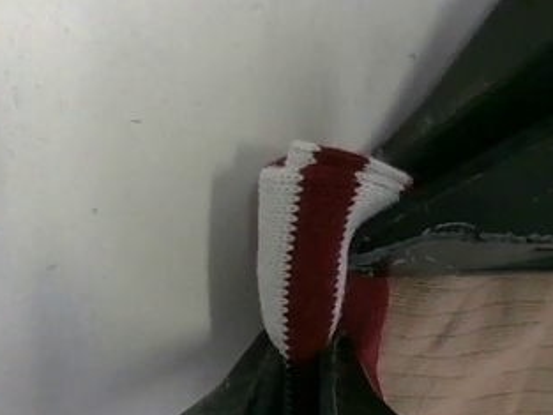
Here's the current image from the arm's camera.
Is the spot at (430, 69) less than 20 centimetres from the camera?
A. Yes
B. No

A. Yes

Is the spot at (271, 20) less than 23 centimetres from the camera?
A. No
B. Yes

B. Yes

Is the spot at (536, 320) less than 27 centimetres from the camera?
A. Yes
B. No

A. Yes

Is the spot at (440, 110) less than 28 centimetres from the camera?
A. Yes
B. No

A. Yes

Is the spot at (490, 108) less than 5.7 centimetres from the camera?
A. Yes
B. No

B. No

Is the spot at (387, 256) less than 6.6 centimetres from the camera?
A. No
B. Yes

A. No

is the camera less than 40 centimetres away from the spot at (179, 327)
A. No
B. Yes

B. Yes

